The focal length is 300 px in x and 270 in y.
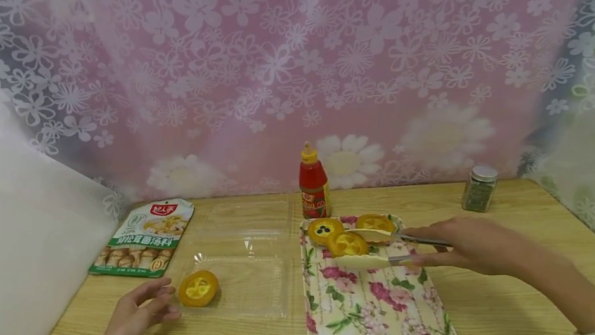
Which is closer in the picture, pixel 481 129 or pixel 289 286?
pixel 289 286

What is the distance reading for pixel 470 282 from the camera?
1.848ft

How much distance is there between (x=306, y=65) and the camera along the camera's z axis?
0.54 meters

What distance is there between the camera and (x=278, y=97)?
0.58 metres

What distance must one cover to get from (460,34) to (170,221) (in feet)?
2.43

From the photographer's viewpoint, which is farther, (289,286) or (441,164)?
(441,164)

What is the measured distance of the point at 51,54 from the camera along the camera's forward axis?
482 mm

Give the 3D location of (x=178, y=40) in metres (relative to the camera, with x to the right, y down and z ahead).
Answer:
(-0.201, -0.239, 0.487)

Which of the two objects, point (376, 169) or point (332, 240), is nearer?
point (332, 240)

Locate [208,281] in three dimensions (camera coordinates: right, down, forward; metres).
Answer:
(-0.165, 0.233, 0.559)

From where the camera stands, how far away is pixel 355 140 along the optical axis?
68.6 cm

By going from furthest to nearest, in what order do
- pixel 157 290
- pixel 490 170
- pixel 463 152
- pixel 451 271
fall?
pixel 463 152 > pixel 490 170 > pixel 451 271 > pixel 157 290

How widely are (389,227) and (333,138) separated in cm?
22.9

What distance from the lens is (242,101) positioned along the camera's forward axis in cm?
60.9

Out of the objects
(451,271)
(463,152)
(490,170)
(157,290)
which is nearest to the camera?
(157,290)

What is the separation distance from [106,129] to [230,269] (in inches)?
16.39

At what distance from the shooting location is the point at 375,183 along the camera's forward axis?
31.51 inches

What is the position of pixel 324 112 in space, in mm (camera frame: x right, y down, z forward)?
(54, -125, 635)

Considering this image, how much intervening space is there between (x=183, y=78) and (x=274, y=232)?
40.6 cm

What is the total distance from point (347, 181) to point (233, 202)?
29.7 centimetres

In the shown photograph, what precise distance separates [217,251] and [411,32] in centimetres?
59.4

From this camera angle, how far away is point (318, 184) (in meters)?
0.64

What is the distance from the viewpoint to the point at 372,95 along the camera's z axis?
615 mm
